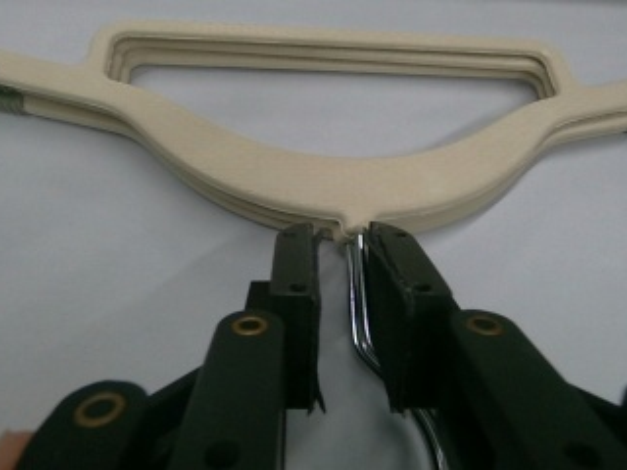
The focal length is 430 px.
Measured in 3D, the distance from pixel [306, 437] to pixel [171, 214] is 7.0 cm.
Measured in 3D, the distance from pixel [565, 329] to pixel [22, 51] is 19.2 cm.
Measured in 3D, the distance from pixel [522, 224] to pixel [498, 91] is 5.4 cm.
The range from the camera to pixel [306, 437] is 10.0 cm.
